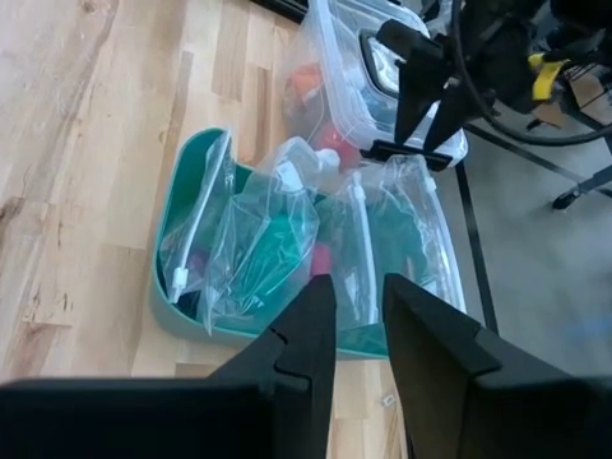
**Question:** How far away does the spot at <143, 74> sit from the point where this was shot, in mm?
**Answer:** Its depth is about 526 millimeters.

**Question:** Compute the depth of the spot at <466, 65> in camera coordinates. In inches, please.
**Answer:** It's roughly 14.3 inches from the lens.

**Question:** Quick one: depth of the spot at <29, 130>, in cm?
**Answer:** Around 43.1 centimeters.

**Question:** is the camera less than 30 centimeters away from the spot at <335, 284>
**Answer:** No.

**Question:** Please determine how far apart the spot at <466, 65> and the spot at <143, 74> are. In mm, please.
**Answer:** Just about 388 millimeters.

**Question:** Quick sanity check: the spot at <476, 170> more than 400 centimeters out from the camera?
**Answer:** No.

